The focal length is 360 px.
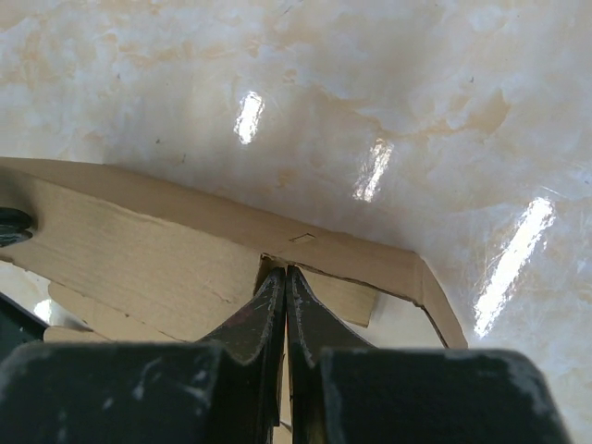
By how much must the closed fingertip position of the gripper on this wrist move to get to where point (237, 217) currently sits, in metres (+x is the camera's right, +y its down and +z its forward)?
(-0.025, -0.024, 0.031)

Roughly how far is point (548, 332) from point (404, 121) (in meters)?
0.131

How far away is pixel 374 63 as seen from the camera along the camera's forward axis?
190 millimetres

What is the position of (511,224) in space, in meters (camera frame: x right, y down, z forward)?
(0.108, 0.000, 0.180)

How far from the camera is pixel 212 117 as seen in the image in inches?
9.00

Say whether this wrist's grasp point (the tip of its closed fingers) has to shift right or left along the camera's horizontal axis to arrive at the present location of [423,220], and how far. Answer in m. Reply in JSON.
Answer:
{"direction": "right", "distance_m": 0.072}

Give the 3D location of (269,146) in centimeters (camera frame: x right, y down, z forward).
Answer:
(-1.6, -4.7, 21.8)

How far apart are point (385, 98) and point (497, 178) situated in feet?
0.228

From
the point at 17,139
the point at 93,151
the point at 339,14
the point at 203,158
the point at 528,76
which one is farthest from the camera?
the point at 17,139

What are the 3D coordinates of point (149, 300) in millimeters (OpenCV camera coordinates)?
(-61, 31, 150)

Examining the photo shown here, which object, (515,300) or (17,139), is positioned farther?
(17,139)

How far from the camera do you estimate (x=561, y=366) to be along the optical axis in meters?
0.183

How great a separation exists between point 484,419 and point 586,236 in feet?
0.611

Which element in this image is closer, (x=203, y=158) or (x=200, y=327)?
(x=200, y=327)

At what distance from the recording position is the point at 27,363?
3.2cm

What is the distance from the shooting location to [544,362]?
7.30 inches

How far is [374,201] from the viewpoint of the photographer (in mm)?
202

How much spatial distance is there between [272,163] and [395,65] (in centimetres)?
8.6

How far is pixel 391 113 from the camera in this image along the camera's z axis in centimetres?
19.1

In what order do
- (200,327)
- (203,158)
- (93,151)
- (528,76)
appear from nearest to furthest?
1. (200,327)
2. (528,76)
3. (203,158)
4. (93,151)

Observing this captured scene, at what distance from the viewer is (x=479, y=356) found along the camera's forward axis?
0.033 m

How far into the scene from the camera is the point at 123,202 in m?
0.157

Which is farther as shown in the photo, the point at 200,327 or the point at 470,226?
the point at 470,226

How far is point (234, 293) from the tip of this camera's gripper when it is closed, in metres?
0.025

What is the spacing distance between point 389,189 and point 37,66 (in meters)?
0.279

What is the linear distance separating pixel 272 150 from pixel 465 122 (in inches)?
4.18

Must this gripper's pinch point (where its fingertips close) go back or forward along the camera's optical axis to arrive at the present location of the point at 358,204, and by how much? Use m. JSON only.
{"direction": "forward", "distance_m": 0.057}
